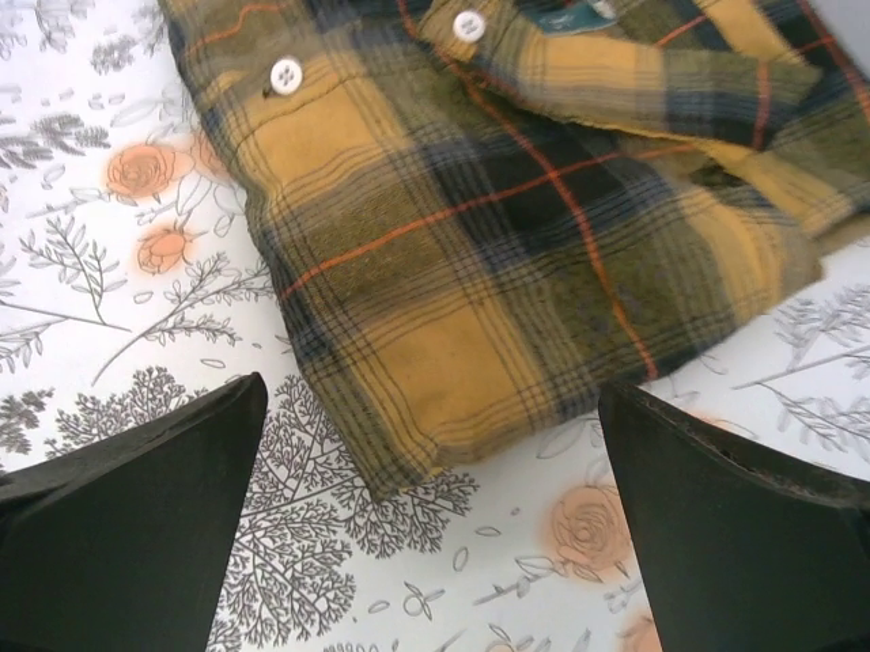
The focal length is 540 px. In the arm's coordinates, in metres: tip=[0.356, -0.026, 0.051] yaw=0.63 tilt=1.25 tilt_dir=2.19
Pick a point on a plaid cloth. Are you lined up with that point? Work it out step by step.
Plaid cloth: at (518, 231)
Going straight down, the gripper lands at: (431, 409)
Gap right in the image ≈ 0.028 m
Gap up in the image ≈ 0.057 m
Image right, in the arm's axes = (cos(yaw), sin(yaw)) = (cos(0.63), sin(0.63)) = (0.808, 0.589)
Image up, in the arm's axes = (-sin(yaw), cos(yaw)) = (-0.589, 0.808)
Move = gap right × image right + gap up × image up = 0.028 × (0.808, 0.589) + 0.057 × (-0.589, 0.808) = (-0.011, 0.063) m
Goal = tip + move = (0.356, -0.026) + (-0.011, 0.063) = (0.345, 0.037) m
Length of the move = √((-0.011)² + 0.063²) = 0.064 m
Lined up (within 0.02 m)? 0.064 ≥ 0.02, so no
